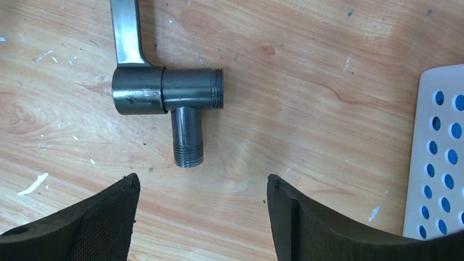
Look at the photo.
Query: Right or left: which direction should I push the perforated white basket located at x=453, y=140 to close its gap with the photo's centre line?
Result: Left
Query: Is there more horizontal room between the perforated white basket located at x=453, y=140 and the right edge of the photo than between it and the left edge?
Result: No
